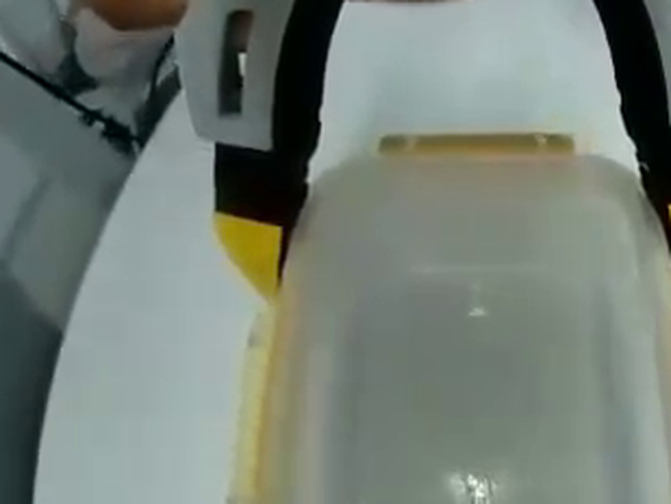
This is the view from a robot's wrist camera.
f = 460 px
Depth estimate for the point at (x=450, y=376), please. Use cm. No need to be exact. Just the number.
13
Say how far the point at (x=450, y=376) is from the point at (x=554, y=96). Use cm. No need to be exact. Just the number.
21
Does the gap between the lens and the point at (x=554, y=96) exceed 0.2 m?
Yes.
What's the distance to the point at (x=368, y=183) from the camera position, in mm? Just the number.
161
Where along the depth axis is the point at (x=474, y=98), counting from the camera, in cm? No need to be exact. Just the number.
27
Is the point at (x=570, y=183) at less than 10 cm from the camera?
No.
